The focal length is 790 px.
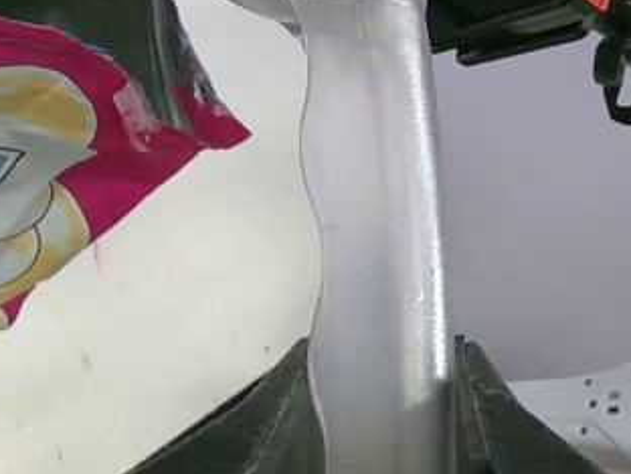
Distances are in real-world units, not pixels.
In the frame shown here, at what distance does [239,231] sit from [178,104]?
0.443 m

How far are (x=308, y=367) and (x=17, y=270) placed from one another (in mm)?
201

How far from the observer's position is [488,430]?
0.097 metres

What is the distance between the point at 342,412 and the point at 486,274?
2.531 feet

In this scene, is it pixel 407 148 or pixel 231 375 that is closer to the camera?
pixel 407 148

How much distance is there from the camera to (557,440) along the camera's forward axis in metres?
0.093

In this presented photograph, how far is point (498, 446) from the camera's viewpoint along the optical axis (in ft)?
0.300

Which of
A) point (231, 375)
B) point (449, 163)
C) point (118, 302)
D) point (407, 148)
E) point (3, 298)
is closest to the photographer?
point (407, 148)

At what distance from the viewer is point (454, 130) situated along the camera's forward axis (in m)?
0.834

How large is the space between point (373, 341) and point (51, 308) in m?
0.474

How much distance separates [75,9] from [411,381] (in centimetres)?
27.4

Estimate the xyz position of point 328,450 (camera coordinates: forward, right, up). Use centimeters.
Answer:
(12.3, 0.2, -3.3)

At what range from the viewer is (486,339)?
35.42 inches

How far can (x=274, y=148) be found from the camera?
76.1 centimetres

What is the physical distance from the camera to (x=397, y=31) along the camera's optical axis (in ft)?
0.419

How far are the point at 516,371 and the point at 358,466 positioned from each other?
2.662ft

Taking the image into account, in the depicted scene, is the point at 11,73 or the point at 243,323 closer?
the point at 11,73

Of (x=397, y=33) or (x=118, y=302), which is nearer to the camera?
(x=397, y=33)

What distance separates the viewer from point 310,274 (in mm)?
773

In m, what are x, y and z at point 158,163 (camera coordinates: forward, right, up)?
(0.279, -0.052, 0.025)

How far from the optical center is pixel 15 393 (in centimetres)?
52.9

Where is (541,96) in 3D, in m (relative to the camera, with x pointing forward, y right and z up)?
(0.768, 0.224, 0.140)

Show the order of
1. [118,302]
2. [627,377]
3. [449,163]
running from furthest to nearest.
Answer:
[449,163], [118,302], [627,377]
